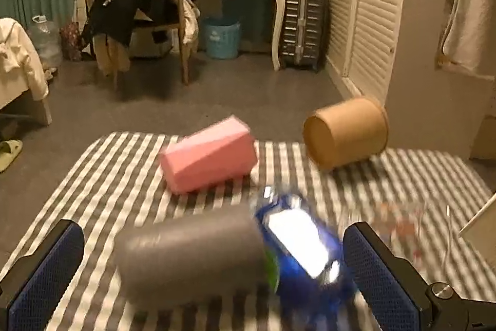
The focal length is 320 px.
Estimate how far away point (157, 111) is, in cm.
168.3
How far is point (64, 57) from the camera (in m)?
2.528
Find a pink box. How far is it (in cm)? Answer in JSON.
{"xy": [216, 153], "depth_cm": 33.1}
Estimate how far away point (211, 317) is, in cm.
21.4
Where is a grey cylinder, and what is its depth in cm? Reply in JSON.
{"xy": [193, 258], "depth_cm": 19.9}
